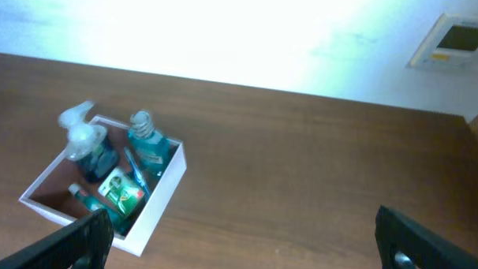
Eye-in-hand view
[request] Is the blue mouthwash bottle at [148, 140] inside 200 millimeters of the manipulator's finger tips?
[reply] no
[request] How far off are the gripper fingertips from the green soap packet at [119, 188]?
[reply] roughly 444 millimeters
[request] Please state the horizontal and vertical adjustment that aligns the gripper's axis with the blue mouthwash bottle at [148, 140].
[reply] left 147 millimeters, then down 124 millimeters
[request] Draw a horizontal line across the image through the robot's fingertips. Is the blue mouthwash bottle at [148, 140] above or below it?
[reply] above
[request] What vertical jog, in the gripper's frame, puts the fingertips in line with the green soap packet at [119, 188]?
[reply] down 228 millimeters
